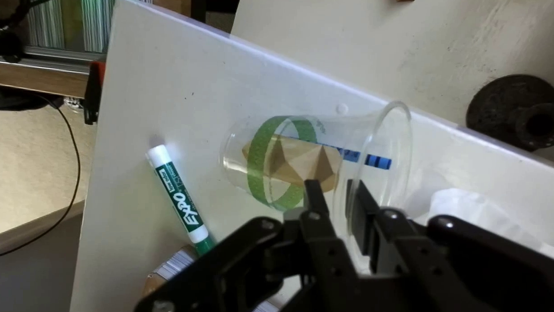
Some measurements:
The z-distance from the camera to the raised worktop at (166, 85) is 28.6 centimetres.
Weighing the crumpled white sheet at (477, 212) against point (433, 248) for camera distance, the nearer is point (433, 248).
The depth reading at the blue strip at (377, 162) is 23.0 centimetres.
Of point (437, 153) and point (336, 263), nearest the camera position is point (336, 263).
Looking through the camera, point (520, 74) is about 37.1 centimetres away.
